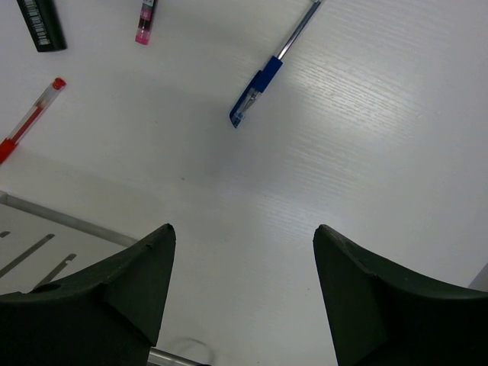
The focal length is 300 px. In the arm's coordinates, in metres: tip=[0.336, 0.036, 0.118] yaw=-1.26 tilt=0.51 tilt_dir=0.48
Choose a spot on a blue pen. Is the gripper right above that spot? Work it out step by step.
Blue pen: pixel (264, 75)
Where the gripper would land: (259, 158)
Error right in the image ~ 0.004 m
Error up in the image ~ 0.072 m
Image right, in the arm's axes = (cos(yaw), sin(yaw)) = (cos(-1.26), sin(-1.26)) = (0.306, -0.952)
Image up, in the arm's axes = (-sin(yaw), cos(yaw)) = (0.952, 0.306)
Move = error right * image right + error up * image up = 0.004 * (0.306, -0.952) + 0.072 * (0.952, 0.306) = (0.070, 0.018) m
New position = tip + move = (0.336, 0.036) + (0.070, 0.018) = (0.406, 0.054) m
Length of the move = sqrt(0.070**2 + 0.018**2) = 0.072 m
Lined up (within 0.02 m)? 0.072 >= 0.02, so no
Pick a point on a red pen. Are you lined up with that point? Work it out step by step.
Red pen: pixel (8, 146)
Where the gripper would land: (259, 158)
Error right in the image ~ -0.241 m
Error up in the image ~ 0.010 m
Image right, in the arm's axes = (cos(yaw), sin(yaw)) = (cos(-1.26), sin(-1.26)) = (0.306, -0.952)
Image up, in the arm's axes = (-sin(yaw), cos(yaw)) = (0.952, 0.306)
Move = error right * image right + error up * image up = -0.241 * (0.306, -0.952) + 0.010 * (0.952, 0.306) = (-0.064, 0.232) m
New position = tip + move = (0.336, 0.036) + (-0.064, 0.232) = (0.272, 0.268) m
Length of the move = sqrt((-0.064)**2 + 0.232**2) = 0.241 m
Lined up (within 0.02 m)? 0.241 >= 0.02, so no
